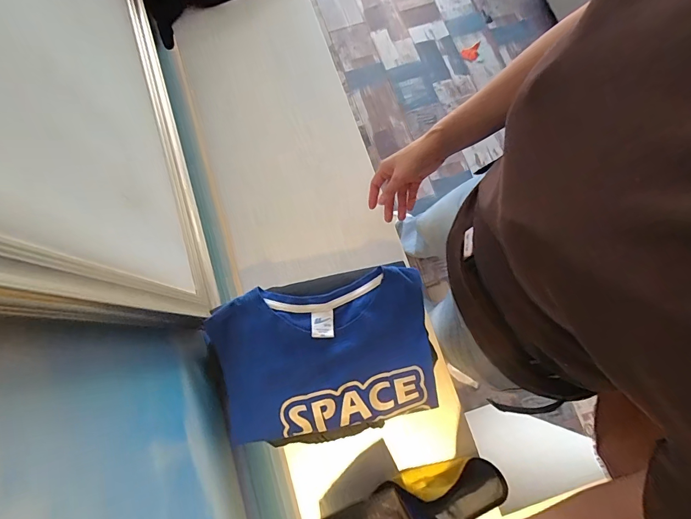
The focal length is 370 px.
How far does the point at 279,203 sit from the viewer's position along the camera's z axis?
138.5 centimetres

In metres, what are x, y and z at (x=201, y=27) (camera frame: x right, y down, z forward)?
(-0.309, -0.499, 0.796)

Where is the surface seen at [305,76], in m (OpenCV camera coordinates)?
(-0.127, -0.583, 1.177)

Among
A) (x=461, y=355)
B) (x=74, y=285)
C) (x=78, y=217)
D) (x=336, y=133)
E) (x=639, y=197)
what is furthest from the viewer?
(x=336, y=133)

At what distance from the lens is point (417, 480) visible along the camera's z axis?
56.5 centimetres

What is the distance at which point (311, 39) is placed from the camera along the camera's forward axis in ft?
3.530

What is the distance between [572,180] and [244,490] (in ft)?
1.829

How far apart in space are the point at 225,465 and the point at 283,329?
0.639 feet

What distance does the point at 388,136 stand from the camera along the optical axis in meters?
1.471

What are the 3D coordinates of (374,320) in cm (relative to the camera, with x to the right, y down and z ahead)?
(3.7, 7.9, 47.8)

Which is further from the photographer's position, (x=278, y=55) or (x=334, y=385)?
(x=278, y=55)

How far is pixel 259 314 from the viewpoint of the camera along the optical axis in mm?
467

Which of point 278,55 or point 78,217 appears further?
point 278,55

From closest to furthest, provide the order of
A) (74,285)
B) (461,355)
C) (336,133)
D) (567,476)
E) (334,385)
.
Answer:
(74,285), (334,385), (461,355), (567,476), (336,133)

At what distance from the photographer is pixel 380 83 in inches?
58.86

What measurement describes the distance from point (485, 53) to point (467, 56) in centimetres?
6.8

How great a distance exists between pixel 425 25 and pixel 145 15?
4.029 feet

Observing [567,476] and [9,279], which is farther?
[567,476]

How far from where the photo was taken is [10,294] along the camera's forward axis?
20.6 cm

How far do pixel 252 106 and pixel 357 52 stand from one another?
0.652 m

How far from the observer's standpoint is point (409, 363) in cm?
47.9

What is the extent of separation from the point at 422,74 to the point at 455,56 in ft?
0.504

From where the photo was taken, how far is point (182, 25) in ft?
2.524
